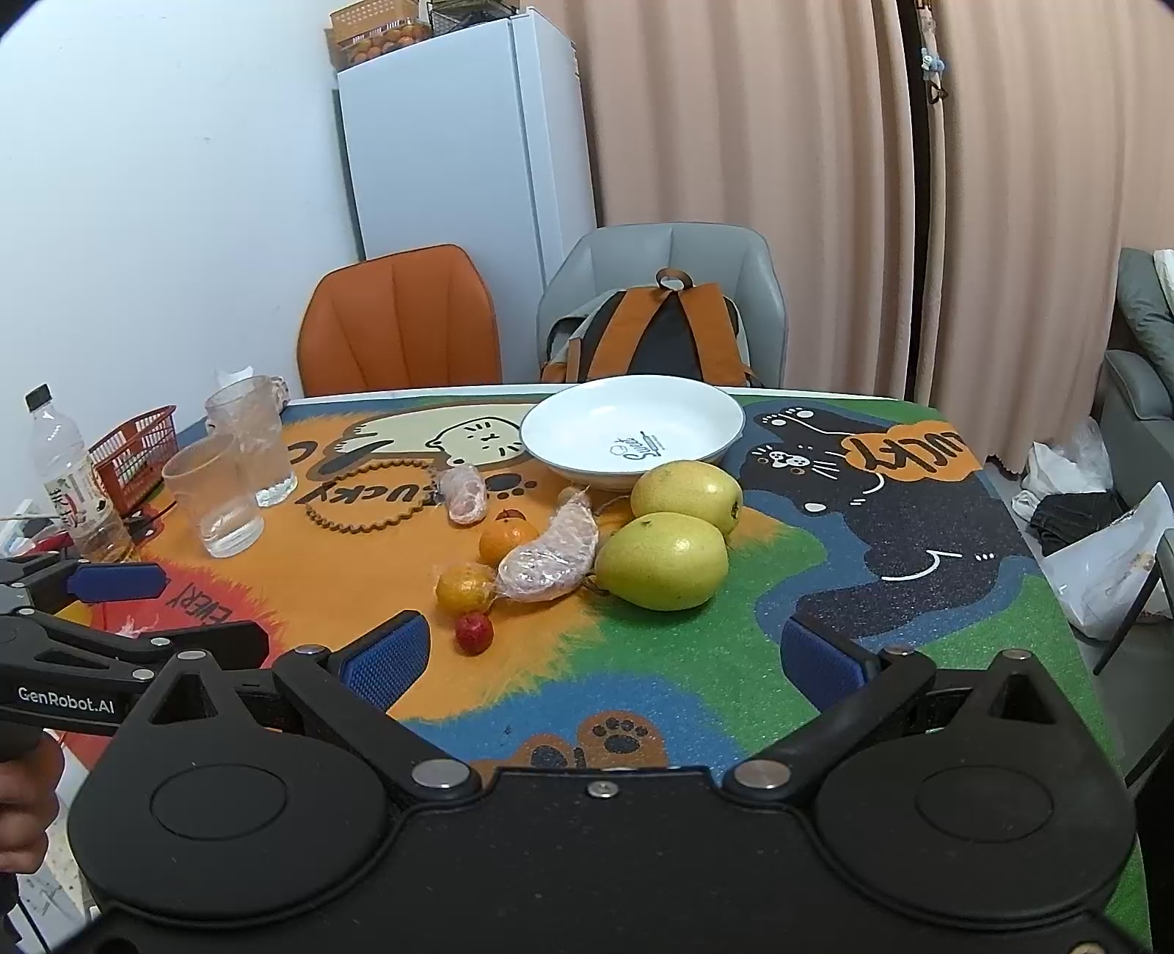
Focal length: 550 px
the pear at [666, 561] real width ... 8.3 centimetres
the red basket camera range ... 56.4 centimetres
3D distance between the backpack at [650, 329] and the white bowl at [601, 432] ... 41.8 centimetres
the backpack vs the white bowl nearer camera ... the white bowl
